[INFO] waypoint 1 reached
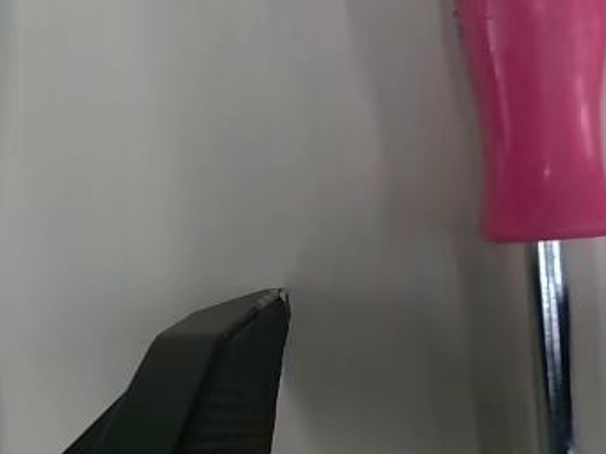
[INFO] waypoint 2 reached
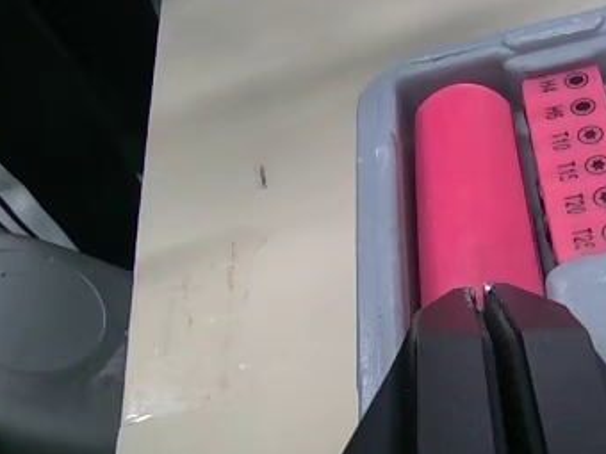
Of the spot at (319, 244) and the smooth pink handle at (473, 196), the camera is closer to the smooth pink handle at (473, 196).
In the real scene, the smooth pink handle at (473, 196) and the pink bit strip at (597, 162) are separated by 2.4 cm, point to point.
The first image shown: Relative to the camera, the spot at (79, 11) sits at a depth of 10.8 cm.
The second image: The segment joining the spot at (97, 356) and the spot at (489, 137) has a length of 20.7 cm.
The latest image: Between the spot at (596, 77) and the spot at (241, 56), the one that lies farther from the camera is the spot at (241, 56).
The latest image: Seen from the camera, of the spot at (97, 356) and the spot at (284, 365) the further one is the spot at (97, 356).
